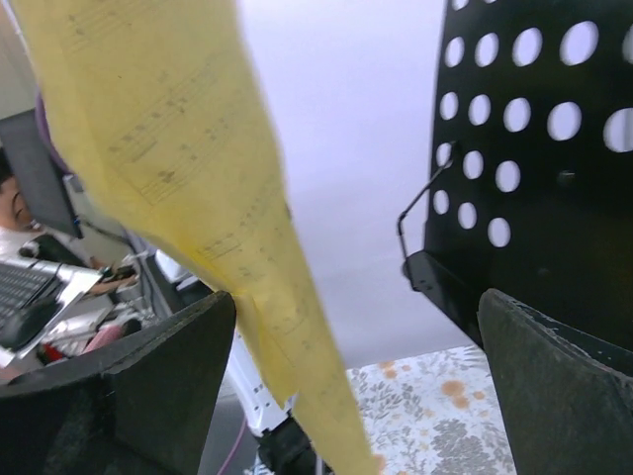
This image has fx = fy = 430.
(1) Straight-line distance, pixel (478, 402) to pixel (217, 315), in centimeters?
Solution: Roughly 79.7 centimeters in a straight line.
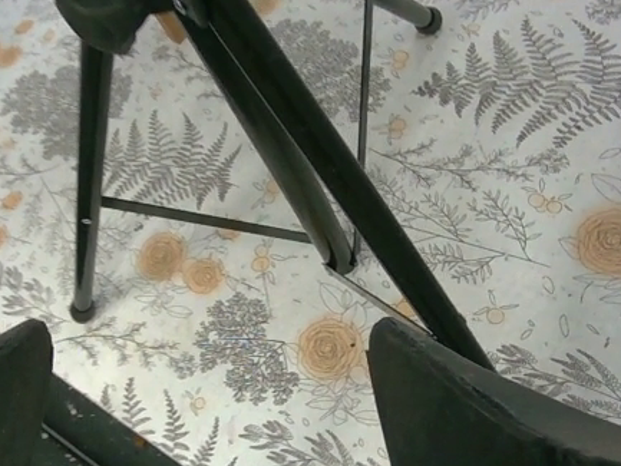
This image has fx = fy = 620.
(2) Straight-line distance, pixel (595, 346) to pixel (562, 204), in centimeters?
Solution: Roughly 8.6 centimeters in a straight line.
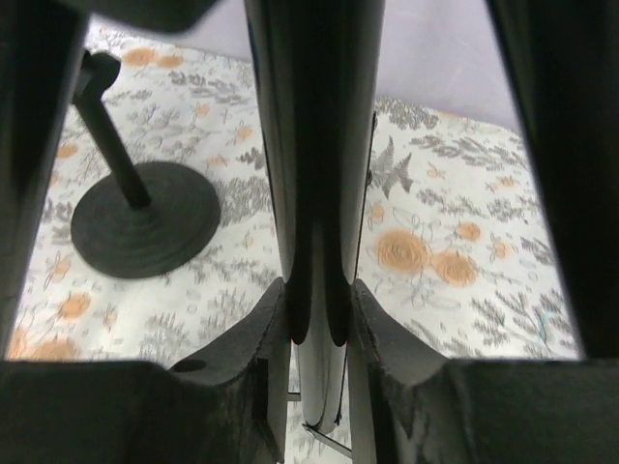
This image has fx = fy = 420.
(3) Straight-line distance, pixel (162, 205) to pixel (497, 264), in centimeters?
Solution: Roughly 25.7 centimeters in a straight line.
